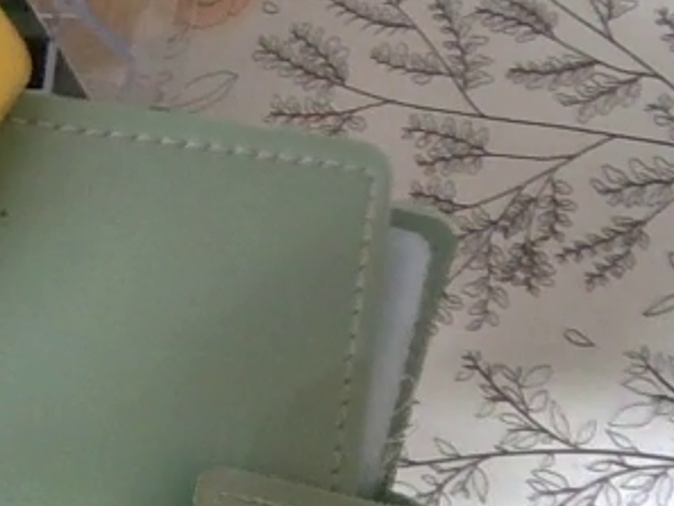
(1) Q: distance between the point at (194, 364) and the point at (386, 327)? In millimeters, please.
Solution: 22 millimeters
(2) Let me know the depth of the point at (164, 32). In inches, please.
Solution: 8.9 inches
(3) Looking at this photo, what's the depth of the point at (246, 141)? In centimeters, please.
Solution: 10.0 centimeters
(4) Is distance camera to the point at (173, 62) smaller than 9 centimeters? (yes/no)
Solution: No
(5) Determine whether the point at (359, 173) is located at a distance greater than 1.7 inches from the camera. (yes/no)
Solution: Yes
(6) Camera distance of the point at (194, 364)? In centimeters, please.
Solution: 9.9 centimeters
